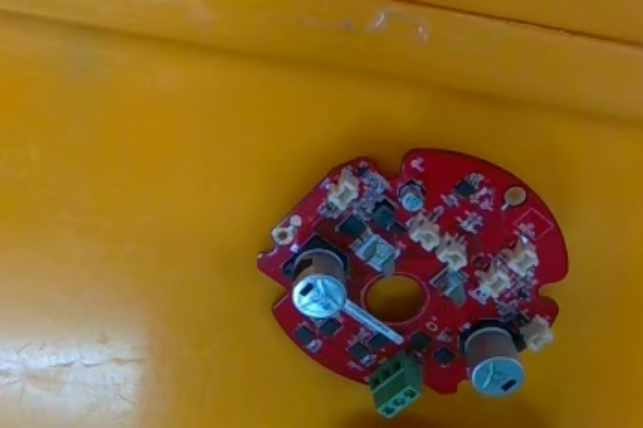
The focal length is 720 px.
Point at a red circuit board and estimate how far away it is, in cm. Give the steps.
Position in the image: (366, 219)
Opposite edges: (270, 249), (543, 284)
Size in the image = √((543 − 270)² + (284 − 249)²) = 275 px
Real size ≈ 8.5 cm
Distance = focal length × real size ÷ size in the image = 720 × 8.5 ÷ 275 = 22.3 cm
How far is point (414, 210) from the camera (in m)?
0.21
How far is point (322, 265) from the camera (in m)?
0.21
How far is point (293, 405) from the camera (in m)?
0.26
